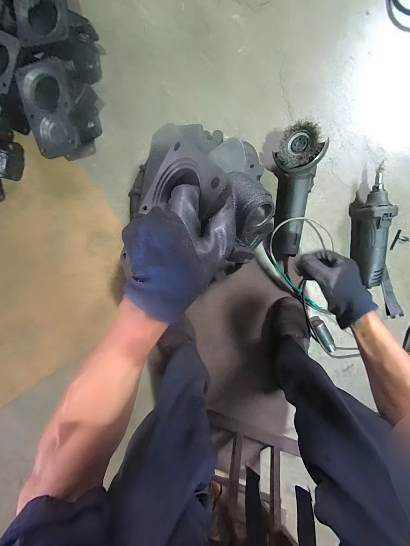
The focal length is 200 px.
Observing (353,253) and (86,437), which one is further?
(353,253)

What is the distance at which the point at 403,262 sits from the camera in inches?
21.05

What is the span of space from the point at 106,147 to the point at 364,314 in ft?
2.332

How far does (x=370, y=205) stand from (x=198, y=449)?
614 mm

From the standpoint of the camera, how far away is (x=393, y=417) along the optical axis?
0.928 ft

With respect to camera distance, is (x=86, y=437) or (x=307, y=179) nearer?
(x=86, y=437)

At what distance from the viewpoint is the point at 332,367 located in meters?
0.596

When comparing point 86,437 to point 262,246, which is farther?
point 262,246

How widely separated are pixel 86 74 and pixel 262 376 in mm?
941

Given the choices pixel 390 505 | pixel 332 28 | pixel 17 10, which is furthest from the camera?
pixel 332 28

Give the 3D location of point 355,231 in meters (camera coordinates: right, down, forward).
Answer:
(0.392, -0.107, 0.530)

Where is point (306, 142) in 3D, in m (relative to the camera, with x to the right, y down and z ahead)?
(0.217, -0.278, 0.433)

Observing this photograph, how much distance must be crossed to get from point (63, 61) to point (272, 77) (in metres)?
0.489

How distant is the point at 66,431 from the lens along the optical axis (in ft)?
0.637

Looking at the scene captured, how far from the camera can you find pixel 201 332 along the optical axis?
611mm

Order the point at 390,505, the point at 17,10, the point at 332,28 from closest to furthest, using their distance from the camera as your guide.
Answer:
the point at 390,505 → the point at 17,10 → the point at 332,28

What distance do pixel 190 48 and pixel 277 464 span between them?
3.747ft

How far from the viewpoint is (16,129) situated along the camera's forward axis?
57.1cm

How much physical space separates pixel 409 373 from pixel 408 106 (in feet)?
2.070

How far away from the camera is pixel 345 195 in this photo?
0.529m

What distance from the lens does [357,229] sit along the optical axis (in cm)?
52.4

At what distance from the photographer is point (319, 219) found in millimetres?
541

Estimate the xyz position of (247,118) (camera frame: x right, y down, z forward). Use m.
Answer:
(0.109, -0.399, 0.524)
